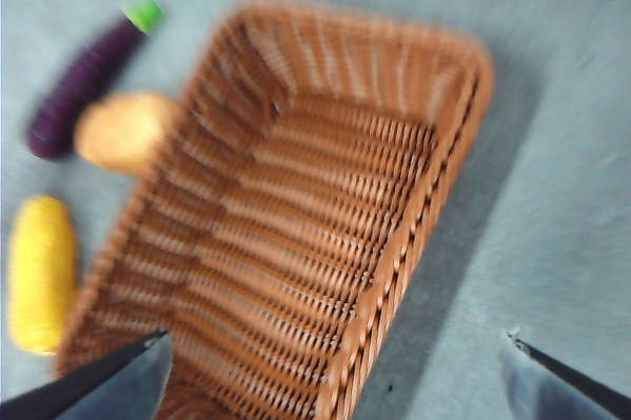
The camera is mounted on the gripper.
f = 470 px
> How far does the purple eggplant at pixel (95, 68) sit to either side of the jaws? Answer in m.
0.212 meters left, roughly.
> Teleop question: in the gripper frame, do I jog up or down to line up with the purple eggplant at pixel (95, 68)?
In the gripper's frame, the vertical direction toward the purple eggplant at pixel (95, 68) is up.
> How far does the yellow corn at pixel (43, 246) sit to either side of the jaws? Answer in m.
0.229 meters left, roughly.
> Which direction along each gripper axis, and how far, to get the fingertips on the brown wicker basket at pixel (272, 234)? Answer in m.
In the gripper's frame, the offset from the fingertips to the brown wicker basket at pixel (272, 234) is 0.051 meters left, 0.037 meters down and 0.200 meters forward.
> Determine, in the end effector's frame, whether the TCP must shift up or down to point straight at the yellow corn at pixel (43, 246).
In the end effector's frame, pointing straight at the yellow corn at pixel (43, 246) requires the gripper to move down.
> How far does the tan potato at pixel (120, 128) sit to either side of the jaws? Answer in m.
0.165 meters left, roughly.
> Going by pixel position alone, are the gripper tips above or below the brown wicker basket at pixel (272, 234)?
In the frame, the gripper tips are below the brown wicker basket at pixel (272, 234).
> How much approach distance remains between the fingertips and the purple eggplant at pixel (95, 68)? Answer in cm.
The purple eggplant at pixel (95, 68) is 32.0 centimeters ahead.
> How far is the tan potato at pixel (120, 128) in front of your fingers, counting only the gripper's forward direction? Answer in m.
About 0.246 meters along the axis.
